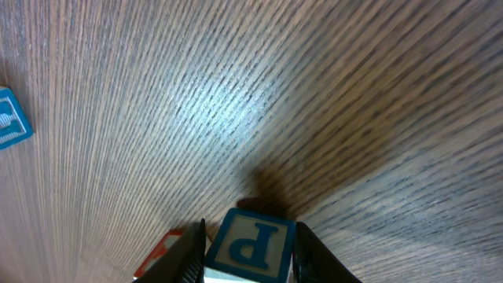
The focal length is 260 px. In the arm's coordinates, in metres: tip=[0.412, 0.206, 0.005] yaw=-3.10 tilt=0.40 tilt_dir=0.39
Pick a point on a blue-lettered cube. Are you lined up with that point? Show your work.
Blue-lettered cube: at (252, 247)
Where the gripper would land: (248, 234)
Error right in the picture ≈ 0.003 m
Error up in the picture ≈ -0.003 m
Picture right, in the arm's axes = (cos(yaw), sin(yaw)) = (cos(-3.10), sin(-3.10)) = (-0.999, -0.042)
Picture up, in the arm's axes = (-sin(yaw), cos(yaw)) = (0.042, -0.999)
Move = error right · picture right + error up · picture up = 0.003 · (-0.999, -0.042) + (-0.003) · (0.042, -0.999) = (-0.003, 0.003) m
Goal = tip + move = (0.412, 0.206) + (-0.003, 0.003) = (0.409, 0.209) m
Length of the move = √((-0.003)² + 0.003²) = 0.004 m
Lined up (within 0.02 m)? 0.004 < 0.02, so yes
